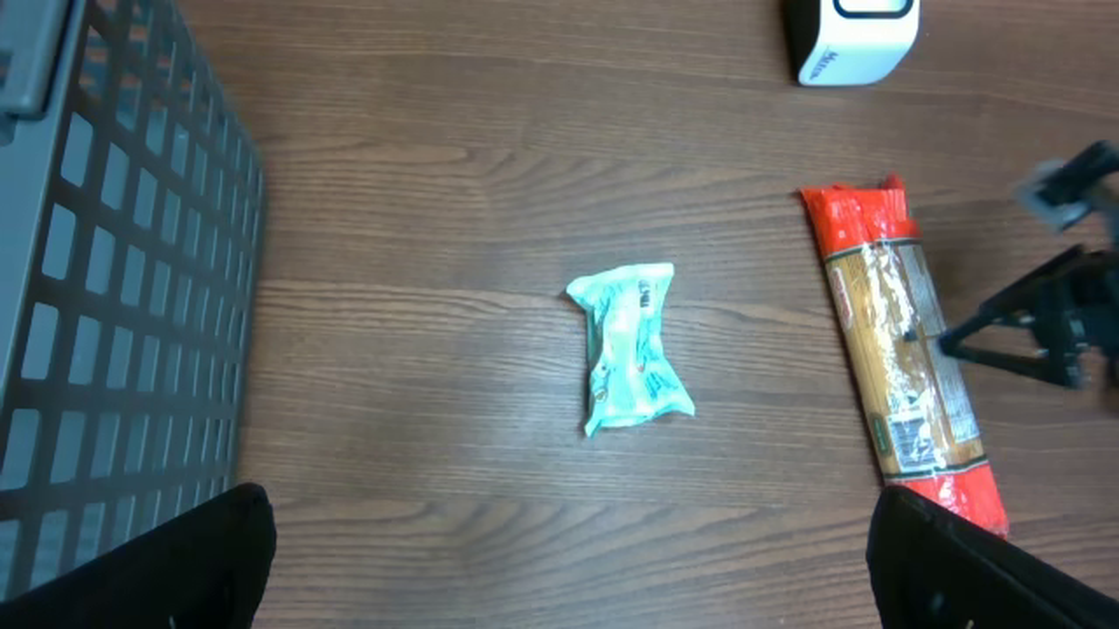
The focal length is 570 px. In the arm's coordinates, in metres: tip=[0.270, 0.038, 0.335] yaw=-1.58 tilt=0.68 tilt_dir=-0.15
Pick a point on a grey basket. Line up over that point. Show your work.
Grey basket: pixel (130, 159)
Where the gripper would land: (509, 459)
Error right in the image ≈ -0.173 m
Error up in the image ≈ 0.129 m
Image right, in the arm's axes = (cos(yaw), sin(yaw)) = (cos(-1.58), sin(-1.58)) = (-0.009, -1.000)
Image up, in the arm's axes = (-sin(yaw), cos(yaw)) = (1.000, -0.009)
Move = error right · image right + error up · image up = -0.173 · (-0.009, -1.000) + 0.129 · (1.000, -0.009) = (0.131, 0.172) m
Target = tip + move = (0.270, 0.038) + (0.131, 0.172) = (0.401, 0.210) m
Length of the move = √(0.131² + 0.172²) = 0.216 m
Lined up to begin with (within 0.02 m)? 0.216 ≥ 0.02, so no
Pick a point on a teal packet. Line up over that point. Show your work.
Teal packet: pixel (639, 392)
Where the gripper would land: (509, 459)
Error right in the image ≈ 0.094 m
Error up in the image ≈ 0.050 m
Image right, in the arm's axes = (cos(yaw), sin(yaw)) = (cos(-1.58), sin(-1.58)) = (-0.009, -1.000)
Image up, in the arm's axes = (-sin(yaw), cos(yaw)) = (1.000, -0.009)
Move = error right · image right + error up · image up = 0.094 · (-0.009, -1.000) + 0.050 · (1.000, -0.009) = (0.049, -0.094) m
Target = tip + move = (0.270, 0.038) + (0.049, -0.094) = (0.319, -0.056) m
Length of the move = √(0.049² + (-0.094)²) = 0.106 m
Lined up to begin with (within 0.02 m)? 0.106 ≥ 0.02, so no
